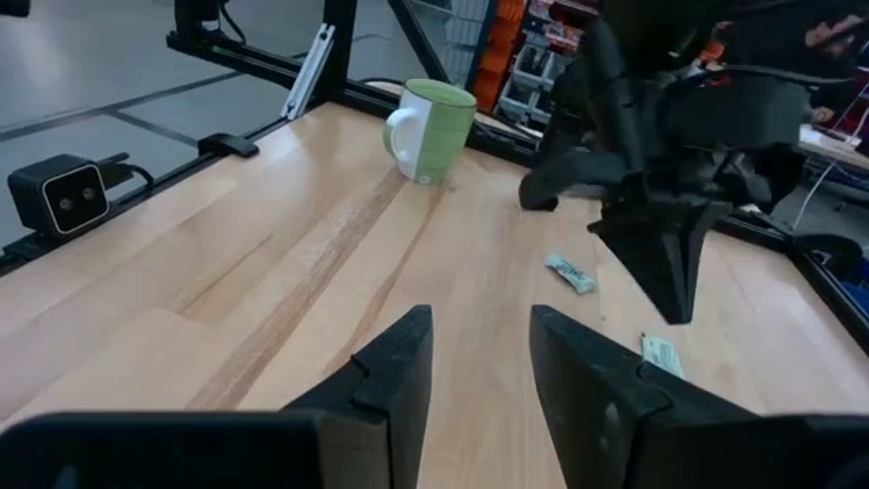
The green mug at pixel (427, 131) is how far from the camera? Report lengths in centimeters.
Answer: 48.0
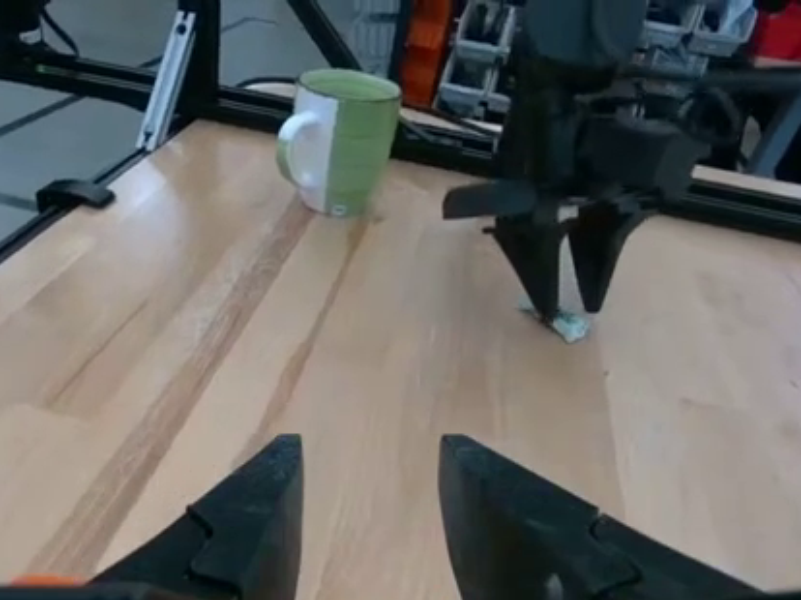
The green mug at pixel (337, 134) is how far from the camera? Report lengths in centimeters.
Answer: 48.9
